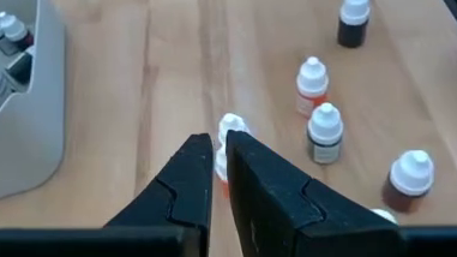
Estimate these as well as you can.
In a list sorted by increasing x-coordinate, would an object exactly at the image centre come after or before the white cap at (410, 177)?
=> Before
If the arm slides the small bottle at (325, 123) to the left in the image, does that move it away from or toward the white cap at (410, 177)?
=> Away from
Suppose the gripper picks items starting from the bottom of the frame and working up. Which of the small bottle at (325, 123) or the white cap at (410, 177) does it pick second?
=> The small bottle
